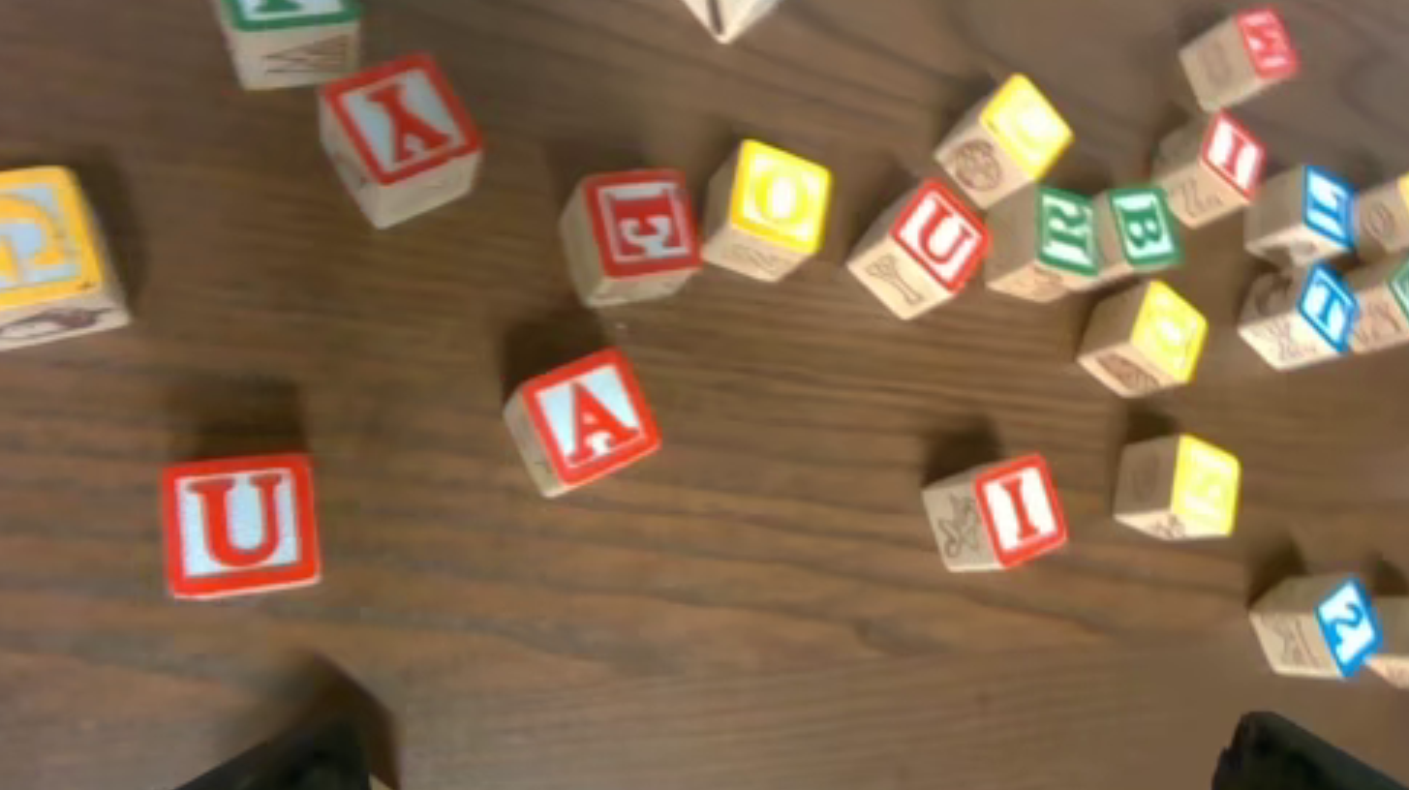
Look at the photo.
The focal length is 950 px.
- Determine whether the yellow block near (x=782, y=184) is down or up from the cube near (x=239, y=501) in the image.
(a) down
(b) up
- (b)
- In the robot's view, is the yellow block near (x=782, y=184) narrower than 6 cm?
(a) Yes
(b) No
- (a)
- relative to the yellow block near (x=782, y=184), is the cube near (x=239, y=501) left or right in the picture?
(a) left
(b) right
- (a)
